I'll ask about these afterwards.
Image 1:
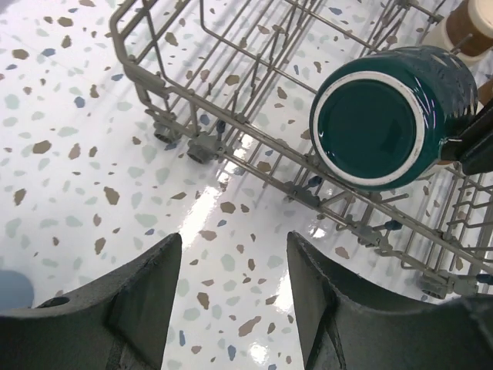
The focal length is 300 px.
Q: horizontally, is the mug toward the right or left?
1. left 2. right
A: 2
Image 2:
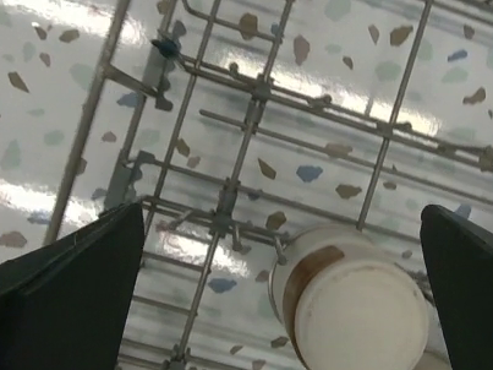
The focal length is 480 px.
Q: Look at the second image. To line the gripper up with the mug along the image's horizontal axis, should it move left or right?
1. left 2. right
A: 2
